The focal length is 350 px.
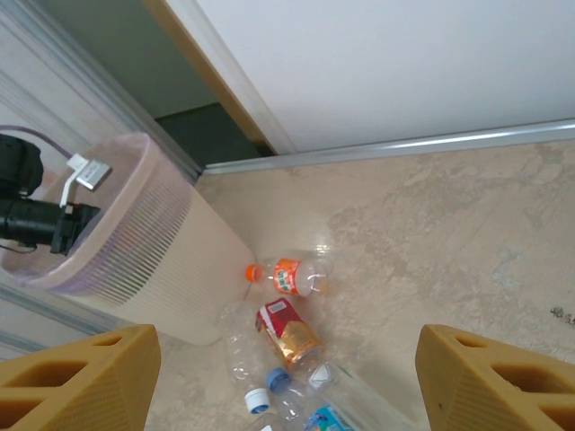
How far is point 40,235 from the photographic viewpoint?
424 millimetres

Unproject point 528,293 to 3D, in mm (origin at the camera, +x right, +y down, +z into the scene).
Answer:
(290, 95, 418)

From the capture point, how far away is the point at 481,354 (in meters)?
0.07

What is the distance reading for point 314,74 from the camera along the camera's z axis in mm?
691

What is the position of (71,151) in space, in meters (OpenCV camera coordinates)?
(-0.466, -0.135, 0.765)

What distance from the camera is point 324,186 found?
2.311 feet

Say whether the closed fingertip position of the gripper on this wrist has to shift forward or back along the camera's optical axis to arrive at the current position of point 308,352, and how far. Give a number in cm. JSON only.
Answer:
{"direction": "forward", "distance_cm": 37.6}

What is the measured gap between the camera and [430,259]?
19.88 inches

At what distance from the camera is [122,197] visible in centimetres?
42.5

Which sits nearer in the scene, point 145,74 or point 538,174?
point 538,174

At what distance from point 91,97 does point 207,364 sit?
0.63 meters

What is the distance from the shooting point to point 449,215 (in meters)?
0.53

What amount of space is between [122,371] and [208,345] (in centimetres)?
58.1

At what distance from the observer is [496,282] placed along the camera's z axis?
44.3 cm

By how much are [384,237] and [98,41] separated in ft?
10.80

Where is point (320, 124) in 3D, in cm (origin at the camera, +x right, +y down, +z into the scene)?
(7.9, -20.2, 80.3)

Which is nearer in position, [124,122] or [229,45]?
[229,45]

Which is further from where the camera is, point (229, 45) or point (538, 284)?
point (229, 45)

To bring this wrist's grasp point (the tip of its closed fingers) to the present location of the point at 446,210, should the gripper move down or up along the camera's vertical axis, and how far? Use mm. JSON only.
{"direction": "up", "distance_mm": 38}

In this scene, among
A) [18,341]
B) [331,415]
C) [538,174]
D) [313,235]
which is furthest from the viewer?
[18,341]

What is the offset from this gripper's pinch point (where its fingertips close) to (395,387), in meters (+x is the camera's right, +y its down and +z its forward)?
(0.134, 0.179, 0.337)

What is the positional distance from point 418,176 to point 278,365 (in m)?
0.38

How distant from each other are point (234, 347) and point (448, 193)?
0.41 meters

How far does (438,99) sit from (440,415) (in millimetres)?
656

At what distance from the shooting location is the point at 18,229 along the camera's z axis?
0.41 meters

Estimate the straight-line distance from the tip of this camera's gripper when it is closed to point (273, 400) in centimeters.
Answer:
44.3

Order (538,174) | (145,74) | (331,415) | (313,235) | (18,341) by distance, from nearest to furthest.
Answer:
(331,415) < (538,174) < (313,235) < (18,341) < (145,74)
